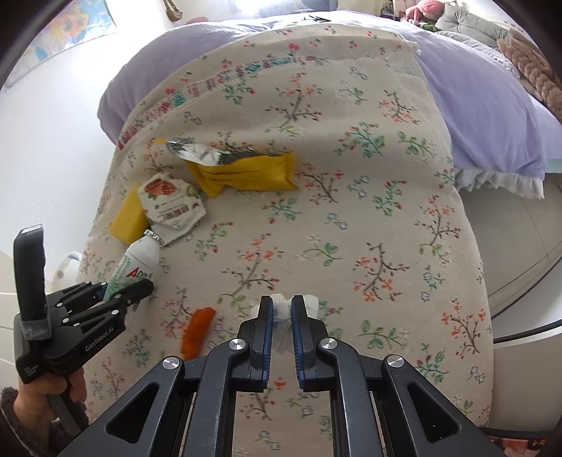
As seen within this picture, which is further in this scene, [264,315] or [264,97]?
[264,97]

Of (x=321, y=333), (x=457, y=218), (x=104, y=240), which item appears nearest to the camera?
(x=321, y=333)

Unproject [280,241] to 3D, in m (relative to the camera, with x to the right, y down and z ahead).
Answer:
(-0.002, -0.005, 0.213)

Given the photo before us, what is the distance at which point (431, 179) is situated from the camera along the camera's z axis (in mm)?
188

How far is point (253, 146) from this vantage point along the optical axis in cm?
19.7

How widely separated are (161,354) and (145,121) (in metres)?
0.287

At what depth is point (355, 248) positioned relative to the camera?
196 millimetres

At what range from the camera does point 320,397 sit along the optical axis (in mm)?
145

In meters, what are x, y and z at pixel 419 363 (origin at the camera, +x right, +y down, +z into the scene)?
(0.117, 0.100, 0.138)

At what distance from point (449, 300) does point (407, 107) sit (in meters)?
0.213

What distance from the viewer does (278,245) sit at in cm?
21.2

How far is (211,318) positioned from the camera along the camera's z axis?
180 mm

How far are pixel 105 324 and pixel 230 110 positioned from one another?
22.8 cm

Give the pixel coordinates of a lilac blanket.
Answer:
(474, 105)

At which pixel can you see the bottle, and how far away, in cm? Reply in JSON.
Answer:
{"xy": [139, 260], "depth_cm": 18.0}

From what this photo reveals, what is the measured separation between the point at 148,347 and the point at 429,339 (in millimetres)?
281

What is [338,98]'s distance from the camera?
0.608ft

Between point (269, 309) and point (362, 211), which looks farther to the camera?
point (362, 211)

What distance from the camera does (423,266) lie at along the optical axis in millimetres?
173
